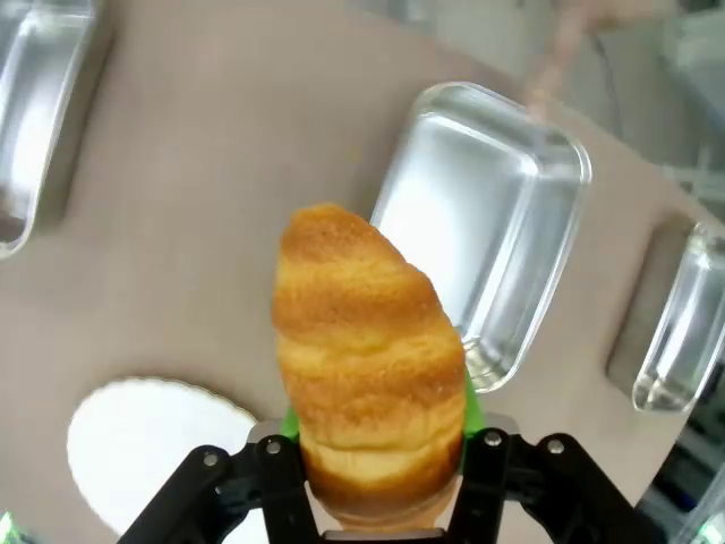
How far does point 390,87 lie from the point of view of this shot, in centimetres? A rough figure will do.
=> 26cm
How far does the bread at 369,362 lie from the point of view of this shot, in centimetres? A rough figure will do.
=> 10cm
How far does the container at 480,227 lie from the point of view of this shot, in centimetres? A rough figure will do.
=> 29cm
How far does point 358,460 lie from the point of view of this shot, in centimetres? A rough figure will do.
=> 10cm
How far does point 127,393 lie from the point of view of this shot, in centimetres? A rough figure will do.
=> 28cm
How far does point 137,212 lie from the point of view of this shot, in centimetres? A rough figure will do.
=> 26cm
